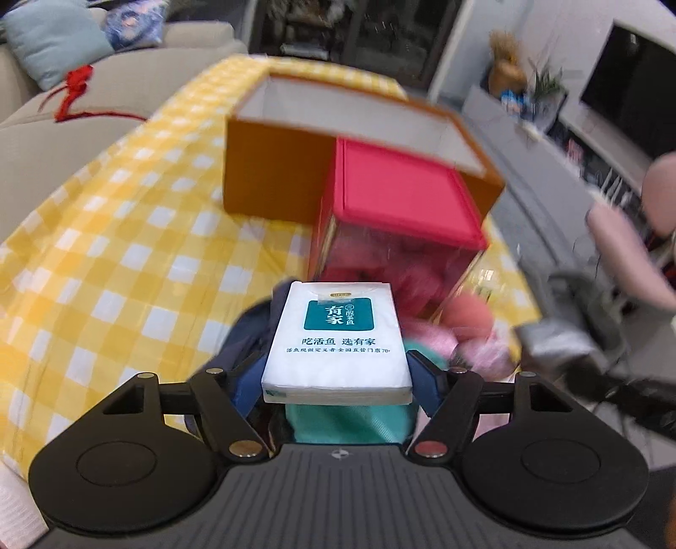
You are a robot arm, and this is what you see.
Distance of the navy cloth near (249, 334) from camera < 110 millimetres? (Y/N) N.
Distance of the yellow checked cloth near (105, 262) from camera < 99 millimetres? (Y/N) N.
Distance of the spot at (441, 69) from camera < 1000 millimetres? (Y/N) N.
Distance of the white tissue pack near (336, 338) from camera < 300 millimetres? (Y/N) Y.
Distance of the teal cloth near (346, 422) from camera < 84 millimetres? (Y/N) N.
Distance of the spot at (431, 145) from camera < 1000 millimetres? (Y/N) Y.
Distance between the yellow checked cloth near (105, 262) and the white tissue pack near (336, 338) please
In mm, please. Roughly is fine. 248
Of the spot at (119, 186) and the spot at (556, 314), which is a longer way from the camera? spot at (556, 314)
